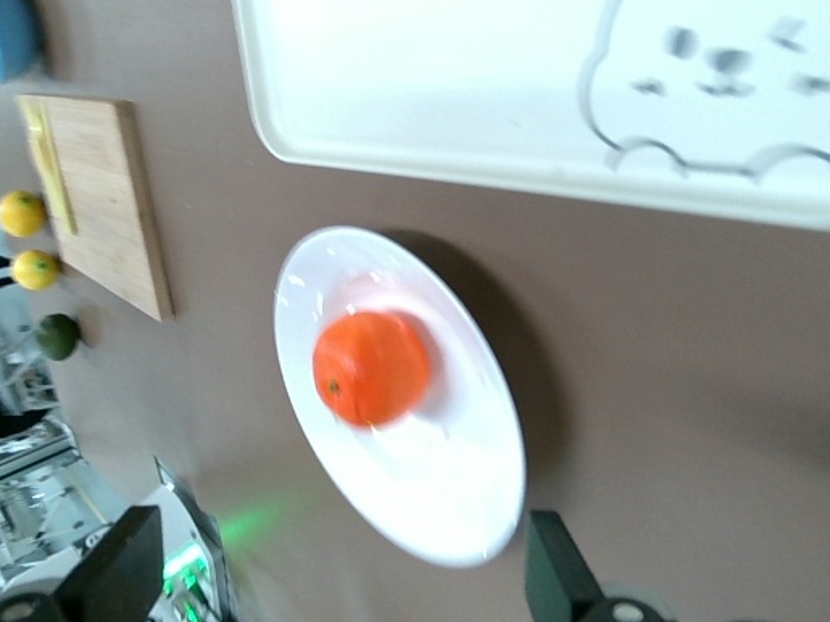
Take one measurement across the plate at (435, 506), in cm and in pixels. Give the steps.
Physical size ≈ 22.2 cm
Edge pixels: (316, 230), (483, 563)
Size in the image = √((483 − 316)² + (563 − 230)²) = 373 px
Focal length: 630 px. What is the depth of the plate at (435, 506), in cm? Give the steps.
Depth = focal length × physical size ÷ size in the image = 630 × 22.2 ÷ 373 = 37.5 cm
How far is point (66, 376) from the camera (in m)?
1.26
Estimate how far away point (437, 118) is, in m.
0.33
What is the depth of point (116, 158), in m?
0.65
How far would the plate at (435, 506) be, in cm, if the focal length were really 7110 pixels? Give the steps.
Depth = focal length × physical size ÷ size in the image = 7110 × 22.2 ÷ 373 = 423.2 cm
